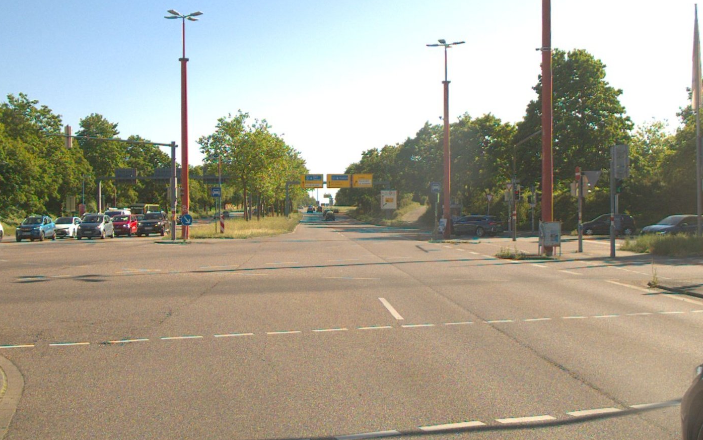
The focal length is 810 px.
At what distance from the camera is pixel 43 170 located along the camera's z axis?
77.3m

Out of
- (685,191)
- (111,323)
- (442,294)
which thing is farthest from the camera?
(685,191)

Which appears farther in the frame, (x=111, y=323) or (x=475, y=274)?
(x=475, y=274)

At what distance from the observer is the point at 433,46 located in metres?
56.0

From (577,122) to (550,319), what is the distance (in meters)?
52.5

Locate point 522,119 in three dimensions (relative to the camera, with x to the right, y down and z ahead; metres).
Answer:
(14.94, -8.41, 71.89)

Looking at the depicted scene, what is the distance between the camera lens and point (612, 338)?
10.8 meters

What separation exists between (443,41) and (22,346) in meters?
47.7

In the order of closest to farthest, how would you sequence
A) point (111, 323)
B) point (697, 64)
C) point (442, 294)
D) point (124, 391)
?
point (124, 391) → point (111, 323) → point (442, 294) → point (697, 64)

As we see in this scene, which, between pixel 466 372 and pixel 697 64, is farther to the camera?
pixel 697 64

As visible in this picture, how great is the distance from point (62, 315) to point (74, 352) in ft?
10.8

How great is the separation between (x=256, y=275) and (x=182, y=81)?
2957 centimetres

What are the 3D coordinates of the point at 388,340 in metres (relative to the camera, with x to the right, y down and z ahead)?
(0.46, 1.46, 10.35)

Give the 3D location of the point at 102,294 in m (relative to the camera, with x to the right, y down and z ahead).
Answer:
(-4.85, 1.37, 15.61)

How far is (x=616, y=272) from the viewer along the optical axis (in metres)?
22.5

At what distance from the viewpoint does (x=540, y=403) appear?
22.9 ft

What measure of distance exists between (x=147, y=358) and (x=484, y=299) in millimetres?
8053

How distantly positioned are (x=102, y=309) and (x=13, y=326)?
200cm

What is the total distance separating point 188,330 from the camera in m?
10.9

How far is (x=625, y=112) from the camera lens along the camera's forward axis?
67.7 meters

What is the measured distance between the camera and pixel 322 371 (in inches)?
325

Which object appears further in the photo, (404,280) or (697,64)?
(697,64)

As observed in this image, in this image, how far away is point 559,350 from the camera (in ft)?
32.0
